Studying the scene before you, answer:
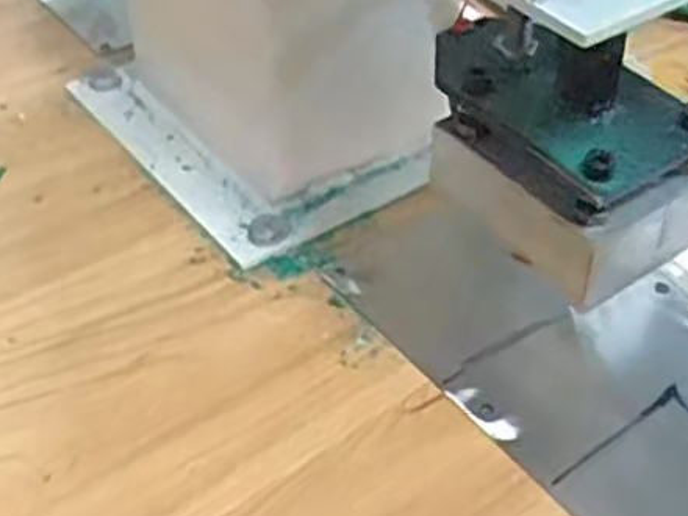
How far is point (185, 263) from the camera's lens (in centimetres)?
52.4

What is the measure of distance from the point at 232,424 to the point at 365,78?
0.188 metres

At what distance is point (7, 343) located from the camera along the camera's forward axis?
0.489 metres

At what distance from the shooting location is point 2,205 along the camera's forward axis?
562mm

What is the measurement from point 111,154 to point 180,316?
0.457ft

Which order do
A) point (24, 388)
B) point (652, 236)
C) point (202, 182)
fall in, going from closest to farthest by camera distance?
1. point (652, 236)
2. point (24, 388)
3. point (202, 182)

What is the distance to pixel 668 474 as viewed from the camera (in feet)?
1.459

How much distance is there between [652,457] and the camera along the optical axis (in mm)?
447

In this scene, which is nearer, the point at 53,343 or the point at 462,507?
the point at 462,507

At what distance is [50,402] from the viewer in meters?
0.460

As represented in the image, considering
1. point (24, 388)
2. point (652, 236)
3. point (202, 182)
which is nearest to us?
point (652, 236)

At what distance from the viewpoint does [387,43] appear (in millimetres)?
486

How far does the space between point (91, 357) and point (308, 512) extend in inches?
5.29

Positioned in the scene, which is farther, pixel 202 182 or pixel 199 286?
pixel 202 182

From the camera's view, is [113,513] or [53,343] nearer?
[113,513]

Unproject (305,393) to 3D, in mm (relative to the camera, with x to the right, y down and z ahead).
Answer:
(-17, 62, 462)

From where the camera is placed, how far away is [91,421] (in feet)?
1.480

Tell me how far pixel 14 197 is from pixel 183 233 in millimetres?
101

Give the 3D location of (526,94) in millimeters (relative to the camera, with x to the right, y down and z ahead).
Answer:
(77, -69, 409)

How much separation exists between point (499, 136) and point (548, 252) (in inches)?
2.07

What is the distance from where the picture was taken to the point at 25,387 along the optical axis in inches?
18.38

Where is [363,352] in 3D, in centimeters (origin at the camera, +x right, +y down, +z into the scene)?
(1.0, 4.5, 47.9)

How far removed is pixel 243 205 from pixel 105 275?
0.081m
